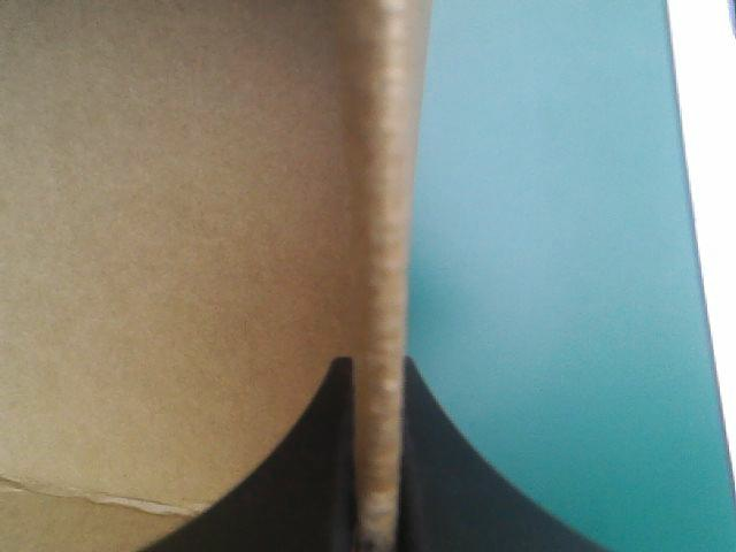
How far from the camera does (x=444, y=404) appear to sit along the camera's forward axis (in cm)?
23.1

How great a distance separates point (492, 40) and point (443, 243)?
0.266 feet

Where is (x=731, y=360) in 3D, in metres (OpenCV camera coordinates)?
(0.145, 0.044, 0.228)

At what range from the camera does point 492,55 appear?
0.730 feet

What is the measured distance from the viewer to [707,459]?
23.2 centimetres

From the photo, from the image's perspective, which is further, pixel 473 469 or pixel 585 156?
pixel 585 156

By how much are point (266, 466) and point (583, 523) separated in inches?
8.00

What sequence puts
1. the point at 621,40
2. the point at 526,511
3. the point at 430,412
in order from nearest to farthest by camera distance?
1. the point at 526,511
2. the point at 430,412
3. the point at 621,40

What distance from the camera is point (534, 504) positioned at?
0.230 feet

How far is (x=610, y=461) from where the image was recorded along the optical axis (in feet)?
0.762

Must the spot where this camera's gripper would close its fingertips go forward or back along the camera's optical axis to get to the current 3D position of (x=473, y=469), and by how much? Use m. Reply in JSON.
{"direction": "back", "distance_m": 0.044}

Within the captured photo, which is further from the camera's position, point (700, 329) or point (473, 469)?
point (700, 329)

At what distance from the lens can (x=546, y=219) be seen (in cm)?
22.6

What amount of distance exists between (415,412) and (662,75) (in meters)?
0.191

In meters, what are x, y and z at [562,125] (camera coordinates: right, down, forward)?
(0.077, -0.048, 0.224)

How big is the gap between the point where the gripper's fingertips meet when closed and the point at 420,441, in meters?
0.037

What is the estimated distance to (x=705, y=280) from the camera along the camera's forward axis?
0.227 m

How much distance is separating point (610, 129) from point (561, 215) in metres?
0.038

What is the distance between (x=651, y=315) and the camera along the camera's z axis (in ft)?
0.749

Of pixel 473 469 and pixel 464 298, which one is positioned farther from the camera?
pixel 464 298

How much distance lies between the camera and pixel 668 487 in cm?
23.3

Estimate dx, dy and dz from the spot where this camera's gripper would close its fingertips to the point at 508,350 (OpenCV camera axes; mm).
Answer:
(56, 9, 107)

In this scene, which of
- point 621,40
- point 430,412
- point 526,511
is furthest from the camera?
point 621,40

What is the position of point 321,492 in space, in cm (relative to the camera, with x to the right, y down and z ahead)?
(-0.6, 3.0, 7.1)

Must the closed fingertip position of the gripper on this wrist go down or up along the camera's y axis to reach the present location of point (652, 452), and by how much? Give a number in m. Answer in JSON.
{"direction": "down", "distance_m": 0.050}

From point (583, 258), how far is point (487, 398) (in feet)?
0.224
